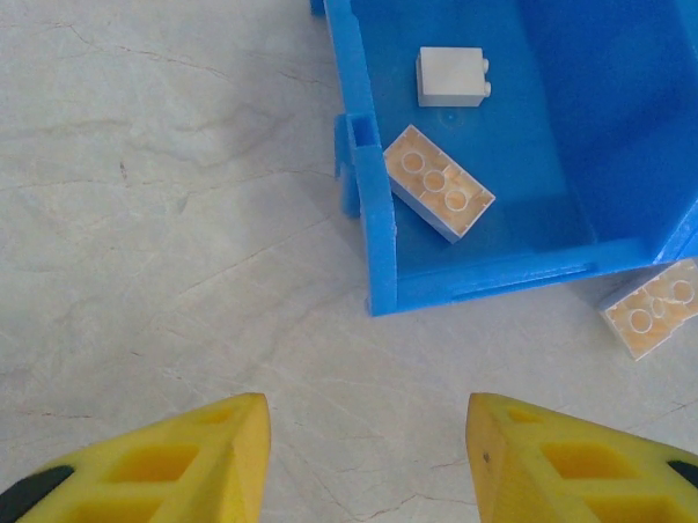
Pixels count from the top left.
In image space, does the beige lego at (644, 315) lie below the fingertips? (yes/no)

no

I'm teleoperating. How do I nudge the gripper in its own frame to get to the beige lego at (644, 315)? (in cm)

right 15.6 cm, down 7.3 cm, forward 14.1 cm

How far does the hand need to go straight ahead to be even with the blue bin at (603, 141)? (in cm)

17.5 cm

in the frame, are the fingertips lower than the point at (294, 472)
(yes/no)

no

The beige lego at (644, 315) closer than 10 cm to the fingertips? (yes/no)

no

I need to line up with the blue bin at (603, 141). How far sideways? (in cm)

right 12.9 cm

